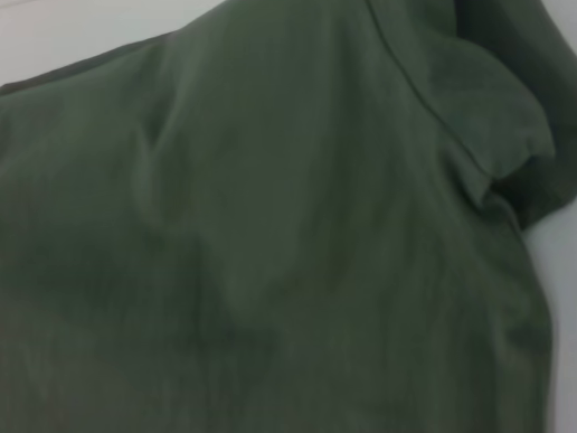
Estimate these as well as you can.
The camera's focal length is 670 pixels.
Question: How far would I have to move to get from the sleeve at <508, 100> to pixel <55, 402> in a straight line (mm)? Roughly is fine. Write numbers in words.
Answer: two hundred fifteen millimetres

Question: Tell me if the sleeve at <508, 100> is nearer to the camera than 99 millimetres.
Answer: no

Question: Out of pixel <541, 153> and pixel <167, 238>, which one is the farther away?
Answer: pixel <167, 238>

Question: how far away is pixel <465, 79> from the camera in this shot
(in mm) Roughly is fine. Write numbers in words.
Answer: two hundred five millimetres

Question: Pixel <167, 238> to pixel <226, 87>, how far (mm)? Roughly is fine. Write numbers in words.
Answer: seventy millimetres

Question: Answer this for the image: pixel <483, 204> closer to the camera than pixel <55, 402>?
Answer: yes

Question: How far back from the lens is pixel <226, 87> (mm)? Roughly is fine. Write numbers in words.
Answer: two hundred fifty-two millimetres

